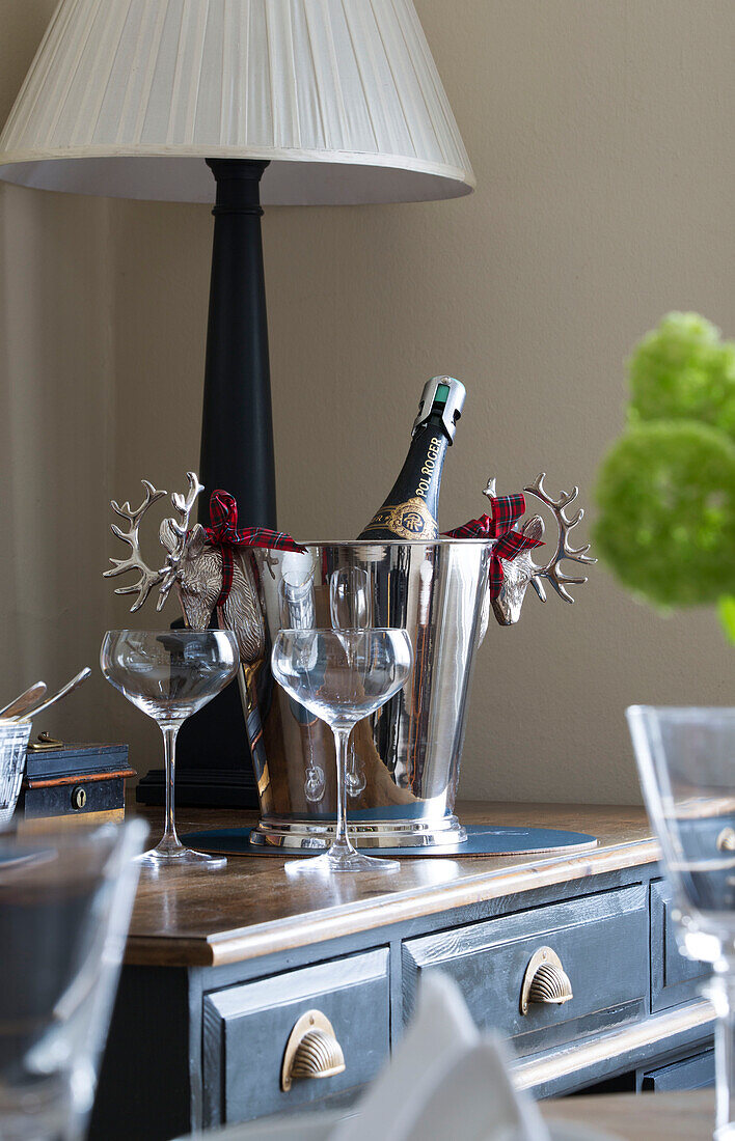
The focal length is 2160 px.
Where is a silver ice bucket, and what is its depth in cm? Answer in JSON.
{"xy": [403, 725], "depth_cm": 175.1}
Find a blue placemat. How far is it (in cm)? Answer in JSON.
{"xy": [469, 847], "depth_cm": 172.8}
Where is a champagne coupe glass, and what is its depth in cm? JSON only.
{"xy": [343, 704], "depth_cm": 164.5}
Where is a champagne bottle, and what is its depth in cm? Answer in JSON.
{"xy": [422, 468], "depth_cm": 190.8}
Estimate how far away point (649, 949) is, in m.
1.763
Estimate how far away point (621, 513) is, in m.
1.012
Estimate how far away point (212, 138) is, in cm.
185.9
